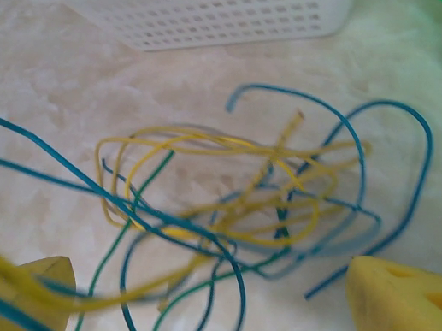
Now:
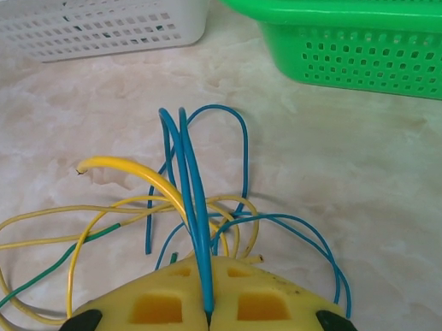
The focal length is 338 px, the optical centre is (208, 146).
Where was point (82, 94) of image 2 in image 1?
[194, 91]
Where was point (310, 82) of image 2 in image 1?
out of view
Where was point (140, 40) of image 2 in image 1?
[267, 30]
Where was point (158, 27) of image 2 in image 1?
[297, 17]
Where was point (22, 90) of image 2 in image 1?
[123, 83]
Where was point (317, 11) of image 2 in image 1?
out of view
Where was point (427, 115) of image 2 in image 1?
out of view
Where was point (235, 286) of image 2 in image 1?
on the gripper
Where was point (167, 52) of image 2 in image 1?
[293, 43]
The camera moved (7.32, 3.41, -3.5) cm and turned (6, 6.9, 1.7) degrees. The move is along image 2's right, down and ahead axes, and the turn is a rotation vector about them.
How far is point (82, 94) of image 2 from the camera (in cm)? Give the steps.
Match in image 1: (194, 91)
Lens distortion: small
Without the rotation = (194, 91) rotated by (-6, -6.9, -1.7) degrees = (152, 127)
Shift in x = 152 - 82 = 70 px
Pixels from centre = 152 - 208 = -56 px
Depth = (focal length * move right - pixels from centre * move ahead) / shift = (338 * 7.32 - (-56) * (-3.5)) / 70 = (2474.16 - 196) / 70 = 2278.16 / 70 = 32.5 cm
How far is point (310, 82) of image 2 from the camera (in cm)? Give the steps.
Match in image 1: out of view, so can't triangulate
Estimated depth: about 25.2 cm
